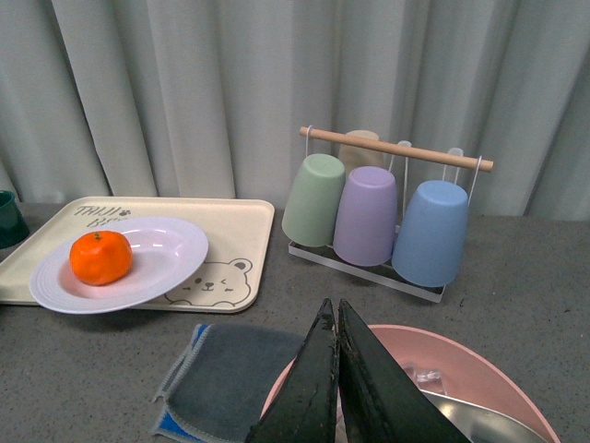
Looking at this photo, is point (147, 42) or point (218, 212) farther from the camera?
point (218, 212)

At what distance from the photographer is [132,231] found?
1.876 ft

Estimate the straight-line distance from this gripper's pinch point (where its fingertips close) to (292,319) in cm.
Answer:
36.8

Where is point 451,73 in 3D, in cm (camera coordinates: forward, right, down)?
(56.8, 24.3, -23.8)

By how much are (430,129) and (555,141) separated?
207 mm

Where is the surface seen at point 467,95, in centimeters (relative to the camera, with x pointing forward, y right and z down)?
(56.2, 26.6, -20.1)

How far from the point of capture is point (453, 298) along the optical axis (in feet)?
1.589

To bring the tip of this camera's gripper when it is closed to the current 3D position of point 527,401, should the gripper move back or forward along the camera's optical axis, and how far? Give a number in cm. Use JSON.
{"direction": "forward", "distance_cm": 15.6}

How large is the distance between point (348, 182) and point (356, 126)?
0.219 meters

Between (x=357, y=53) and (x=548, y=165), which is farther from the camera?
(x=548, y=165)

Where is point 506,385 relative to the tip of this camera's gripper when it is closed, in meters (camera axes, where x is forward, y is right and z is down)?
(0.170, 0.149, 0.096)

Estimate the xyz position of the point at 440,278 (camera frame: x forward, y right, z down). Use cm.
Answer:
(42.0, 16.6, 6.0)

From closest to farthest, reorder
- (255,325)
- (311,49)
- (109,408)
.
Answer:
(109,408), (255,325), (311,49)

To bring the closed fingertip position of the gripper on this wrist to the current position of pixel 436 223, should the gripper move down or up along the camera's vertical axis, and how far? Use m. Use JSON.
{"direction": "up", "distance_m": 0.025}

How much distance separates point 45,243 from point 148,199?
18.0 centimetres

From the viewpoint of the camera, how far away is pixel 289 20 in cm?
49.6

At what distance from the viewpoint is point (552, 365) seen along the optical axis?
398 millimetres

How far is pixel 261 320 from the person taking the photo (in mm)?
457

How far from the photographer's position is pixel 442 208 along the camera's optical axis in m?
0.380

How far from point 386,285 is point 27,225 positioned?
2.003ft

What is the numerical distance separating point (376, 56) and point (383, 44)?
19 millimetres

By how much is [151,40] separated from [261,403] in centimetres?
52.6

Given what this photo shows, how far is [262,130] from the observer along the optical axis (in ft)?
1.978

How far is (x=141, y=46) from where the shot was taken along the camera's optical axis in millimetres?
559

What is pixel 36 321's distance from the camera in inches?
17.88

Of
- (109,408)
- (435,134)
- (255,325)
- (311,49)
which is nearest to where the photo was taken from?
(109,408)

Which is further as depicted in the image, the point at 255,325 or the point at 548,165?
the point at 548,165
